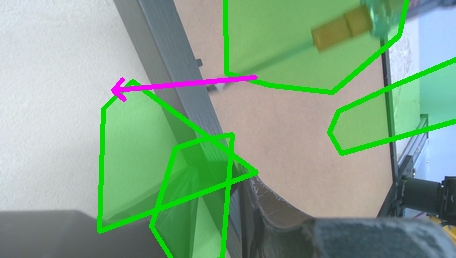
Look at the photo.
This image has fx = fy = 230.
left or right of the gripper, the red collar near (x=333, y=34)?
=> right
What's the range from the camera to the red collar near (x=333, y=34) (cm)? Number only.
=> 9.7
